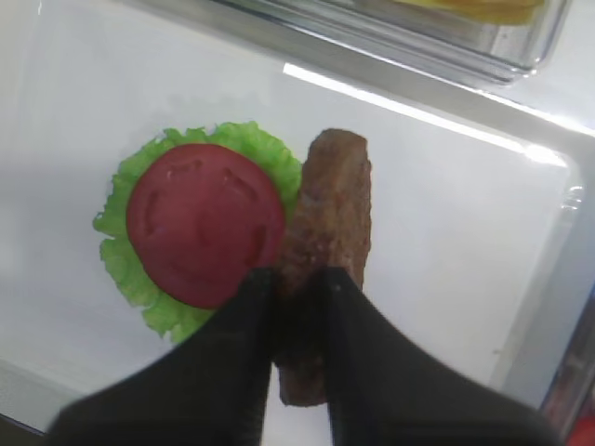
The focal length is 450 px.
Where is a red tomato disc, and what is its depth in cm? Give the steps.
Pixel: (205, 220)
Edges: (144, 268), (263, 172)
Size in the image = √((263 − 144)² + (268 − 172)²) = 153 px
Actual size ≈ 8.1 cm
Depth = focal length × actual size ÷ size in the image = 450 × 8.1 ÷ 153 = 23.8 cm
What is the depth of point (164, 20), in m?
0.255
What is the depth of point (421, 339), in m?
0.255
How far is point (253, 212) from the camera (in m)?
0.231
